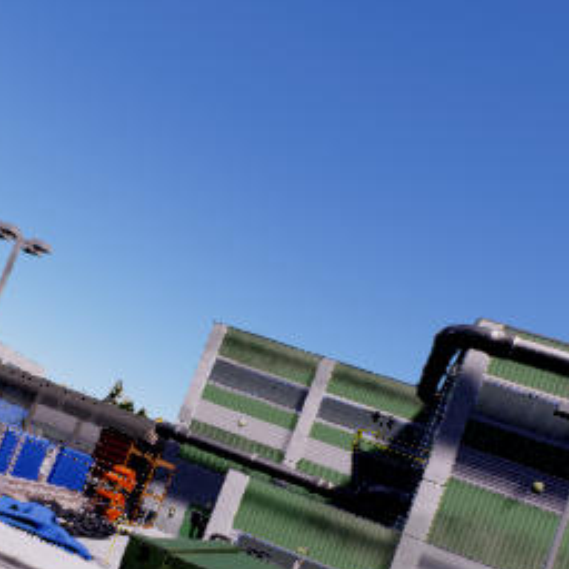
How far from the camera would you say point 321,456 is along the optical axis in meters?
46.9

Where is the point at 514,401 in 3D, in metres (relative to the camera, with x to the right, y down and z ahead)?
(9.74, 5.33, 31.56)

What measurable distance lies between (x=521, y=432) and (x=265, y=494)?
11190mm

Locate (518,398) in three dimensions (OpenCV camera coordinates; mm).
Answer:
(9924, 5232, 31581)

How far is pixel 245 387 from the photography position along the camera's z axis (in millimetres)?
49238

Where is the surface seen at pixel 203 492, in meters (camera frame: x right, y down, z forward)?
(-5.57, 14.42, 46.72)

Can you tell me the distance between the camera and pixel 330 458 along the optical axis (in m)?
46.8

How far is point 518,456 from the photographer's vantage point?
100ft

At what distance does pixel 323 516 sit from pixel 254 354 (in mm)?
20595

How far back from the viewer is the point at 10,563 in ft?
57.9

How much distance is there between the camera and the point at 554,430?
3097cm

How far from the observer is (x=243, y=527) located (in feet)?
99.8

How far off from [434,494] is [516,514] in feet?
11.1

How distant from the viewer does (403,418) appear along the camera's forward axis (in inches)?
1864

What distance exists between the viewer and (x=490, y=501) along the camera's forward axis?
30.0 meters

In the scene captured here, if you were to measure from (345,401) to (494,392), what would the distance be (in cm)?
1738

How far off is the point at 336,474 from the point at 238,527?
16.9m
